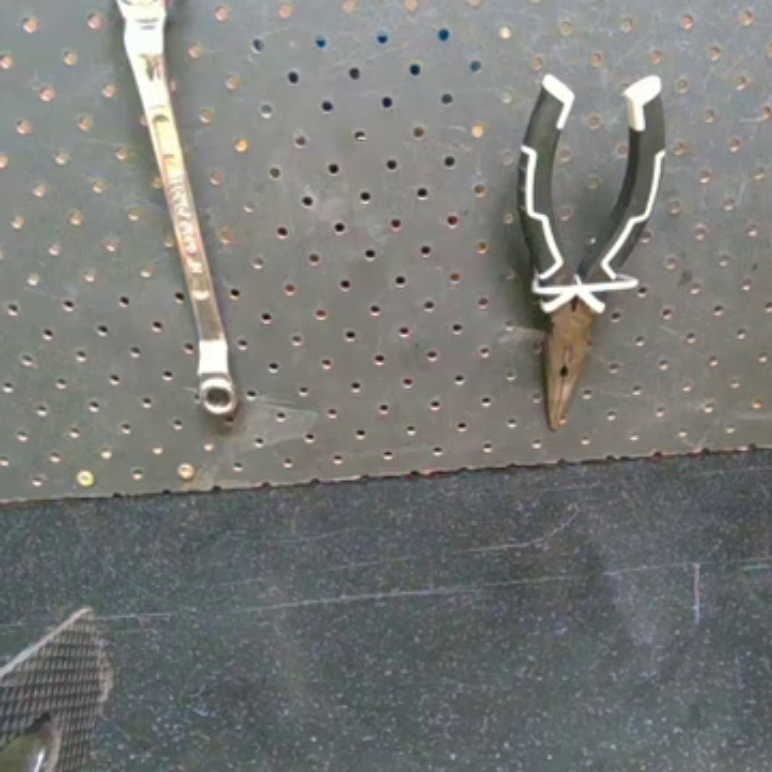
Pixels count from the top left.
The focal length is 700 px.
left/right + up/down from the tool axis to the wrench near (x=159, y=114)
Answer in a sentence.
Depth aside, aligning with the wrench near (x=159, y=114) needs a move of 12.2 centimetres to the left and 4.8 centimetres up.
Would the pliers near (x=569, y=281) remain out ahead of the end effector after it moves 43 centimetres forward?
No
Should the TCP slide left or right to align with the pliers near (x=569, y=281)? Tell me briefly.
Measured against the claw, the pliers near (x=569, y=281) lie right.
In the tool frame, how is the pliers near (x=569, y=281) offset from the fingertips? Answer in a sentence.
You'd move 5.3 centimetres to the right, 2.9 centimetres down and 25.2 centimetres forward.
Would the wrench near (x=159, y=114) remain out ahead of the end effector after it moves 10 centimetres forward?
Yes
